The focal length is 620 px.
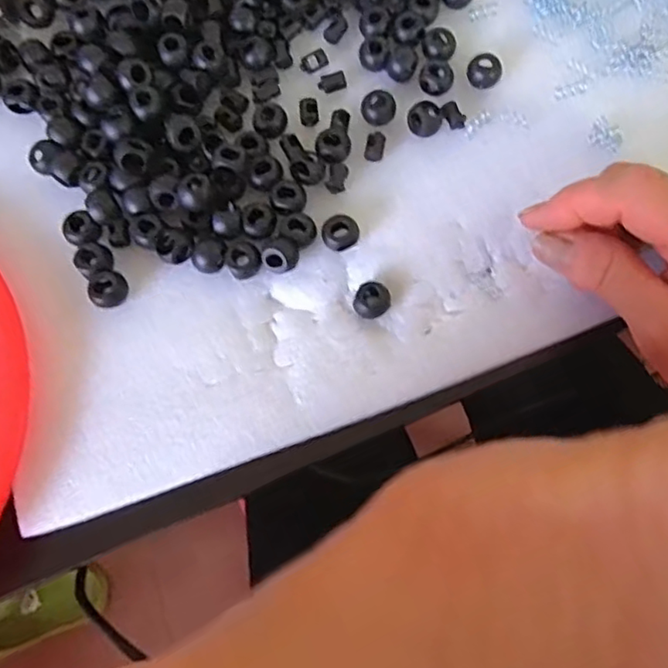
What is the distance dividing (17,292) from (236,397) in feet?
0.376

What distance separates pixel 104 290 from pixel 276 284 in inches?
3.13

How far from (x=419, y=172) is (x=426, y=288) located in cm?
6.0

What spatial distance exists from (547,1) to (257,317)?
230 mm

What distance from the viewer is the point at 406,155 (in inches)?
12.06

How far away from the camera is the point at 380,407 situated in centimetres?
28.5

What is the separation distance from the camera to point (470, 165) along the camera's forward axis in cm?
30.5

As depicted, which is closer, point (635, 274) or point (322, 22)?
point (635, 274)

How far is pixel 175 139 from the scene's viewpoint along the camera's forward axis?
0.978 ft

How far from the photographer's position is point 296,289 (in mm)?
301

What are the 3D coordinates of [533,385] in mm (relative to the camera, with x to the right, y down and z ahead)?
(188, 47, 572)

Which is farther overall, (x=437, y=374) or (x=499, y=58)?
(x=499, y=58)

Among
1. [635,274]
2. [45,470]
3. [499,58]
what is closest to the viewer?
[635,274]

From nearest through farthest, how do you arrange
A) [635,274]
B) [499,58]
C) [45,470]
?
[635,274]
[45,470]
[499,58]

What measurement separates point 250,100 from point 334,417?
0.552ft

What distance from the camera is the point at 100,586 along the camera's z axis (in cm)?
97.2

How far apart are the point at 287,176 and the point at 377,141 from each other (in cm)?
4.9

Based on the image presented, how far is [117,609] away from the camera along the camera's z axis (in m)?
0.977

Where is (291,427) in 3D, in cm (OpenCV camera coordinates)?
(-1.8, 4.2, 28.5)

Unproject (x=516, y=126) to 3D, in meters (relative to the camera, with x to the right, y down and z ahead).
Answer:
(0.094, -0.106, 0.305)

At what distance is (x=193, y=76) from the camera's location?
0.308 m

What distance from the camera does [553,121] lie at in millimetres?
303
